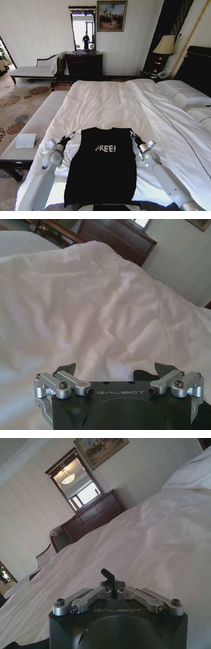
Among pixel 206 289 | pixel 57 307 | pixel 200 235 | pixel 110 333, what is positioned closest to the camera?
pixel 57 307

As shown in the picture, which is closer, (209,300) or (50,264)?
(50,264)

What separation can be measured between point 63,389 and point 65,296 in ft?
1.02

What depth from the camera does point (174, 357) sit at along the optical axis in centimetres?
44.7

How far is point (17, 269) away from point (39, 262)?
99mm

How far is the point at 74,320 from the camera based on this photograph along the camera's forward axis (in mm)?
352

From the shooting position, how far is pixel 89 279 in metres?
0.57

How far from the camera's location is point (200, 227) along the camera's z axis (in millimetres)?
2803

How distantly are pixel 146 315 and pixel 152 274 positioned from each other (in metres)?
2.91

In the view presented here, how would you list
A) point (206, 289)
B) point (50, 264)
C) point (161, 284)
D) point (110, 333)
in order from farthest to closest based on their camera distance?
point (206, 289) → point (161, 284) → point (50, 264) → point (110, 333)

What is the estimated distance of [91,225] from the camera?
8.517ft

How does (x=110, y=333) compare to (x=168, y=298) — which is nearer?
(x=110, y=333)

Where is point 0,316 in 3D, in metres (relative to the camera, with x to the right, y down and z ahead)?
(-0.143, -0.010, 0.236)

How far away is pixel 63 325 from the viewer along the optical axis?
1.057 ft

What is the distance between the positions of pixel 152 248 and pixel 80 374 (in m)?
2.78

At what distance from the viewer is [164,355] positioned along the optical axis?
430mm

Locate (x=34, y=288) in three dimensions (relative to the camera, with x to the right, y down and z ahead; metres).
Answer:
(-0.138, -0.070, 0.337)

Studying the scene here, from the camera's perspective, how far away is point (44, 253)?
0.52 meters

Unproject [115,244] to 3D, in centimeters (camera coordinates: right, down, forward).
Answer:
(15.2, -122.5, 267.0)

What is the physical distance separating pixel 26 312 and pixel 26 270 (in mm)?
140

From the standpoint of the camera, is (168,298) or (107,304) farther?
(168,298)

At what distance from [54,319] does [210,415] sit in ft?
1.13

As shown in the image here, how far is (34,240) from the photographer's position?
3.816 feet
